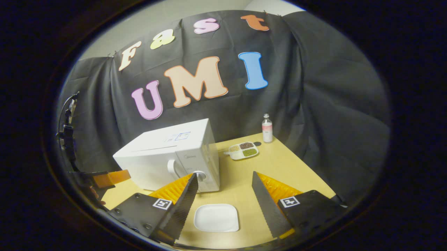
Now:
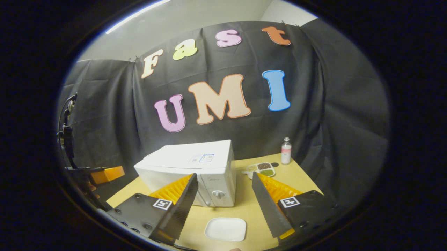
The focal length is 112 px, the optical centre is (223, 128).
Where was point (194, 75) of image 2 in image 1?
[171, 61]
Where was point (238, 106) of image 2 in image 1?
[215, 86]
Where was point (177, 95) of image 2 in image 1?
[154, 81]
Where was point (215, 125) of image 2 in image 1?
[192, 108]
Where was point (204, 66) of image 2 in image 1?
[181, 51]
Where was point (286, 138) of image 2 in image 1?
[266, 115]
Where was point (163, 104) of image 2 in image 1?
[140, 92]
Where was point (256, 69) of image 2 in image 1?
[232, 51]
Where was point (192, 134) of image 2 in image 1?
[170, 119]
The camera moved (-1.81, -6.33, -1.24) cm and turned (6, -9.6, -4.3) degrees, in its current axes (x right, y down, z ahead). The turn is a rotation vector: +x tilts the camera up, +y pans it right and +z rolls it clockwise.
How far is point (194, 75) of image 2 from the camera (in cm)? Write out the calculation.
Same point in image 1: (171, 61)
Lens distortion: too large to triangulate
Estimated depth ≈ 63.9 cm
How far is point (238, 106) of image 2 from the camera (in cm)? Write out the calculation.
Same point in image 1: (215, 86)
Lens distortion: too large to triangulate
Estimated depth ≈ 66.0 cm
